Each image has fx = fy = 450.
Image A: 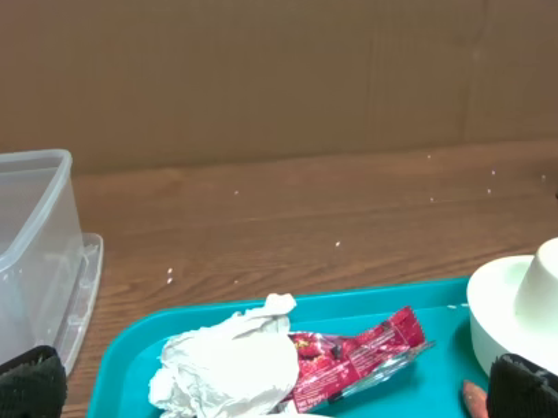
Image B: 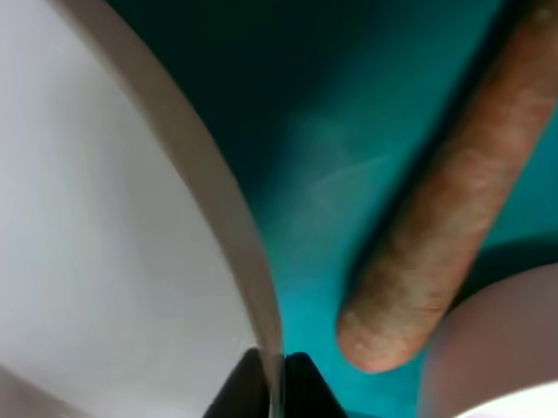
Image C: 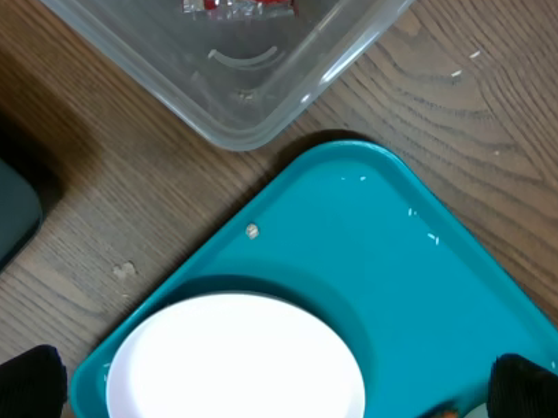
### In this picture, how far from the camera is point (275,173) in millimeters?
289 millimetres

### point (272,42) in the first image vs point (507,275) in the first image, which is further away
Point (272,42) in the first image

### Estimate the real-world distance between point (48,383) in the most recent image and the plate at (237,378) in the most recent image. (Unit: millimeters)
260 millimetres

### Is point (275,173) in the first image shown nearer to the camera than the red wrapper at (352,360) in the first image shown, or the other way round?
The red wrapper at (352,360) in the first image shown

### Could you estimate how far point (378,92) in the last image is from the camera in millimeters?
275 millimetres

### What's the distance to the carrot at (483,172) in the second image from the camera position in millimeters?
103 millimetres

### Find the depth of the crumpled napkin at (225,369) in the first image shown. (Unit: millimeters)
253 millimetres

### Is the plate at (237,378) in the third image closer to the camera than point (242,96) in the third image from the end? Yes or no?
Yes

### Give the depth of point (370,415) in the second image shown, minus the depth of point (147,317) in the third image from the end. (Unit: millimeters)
-117 millimetres

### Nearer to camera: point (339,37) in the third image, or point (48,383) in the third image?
Point (48,383) in the third image

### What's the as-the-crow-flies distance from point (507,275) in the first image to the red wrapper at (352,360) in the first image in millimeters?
123 millimetres

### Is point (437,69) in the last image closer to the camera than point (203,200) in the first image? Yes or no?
Yes

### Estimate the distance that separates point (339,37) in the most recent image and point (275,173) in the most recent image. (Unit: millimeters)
90 millimetres

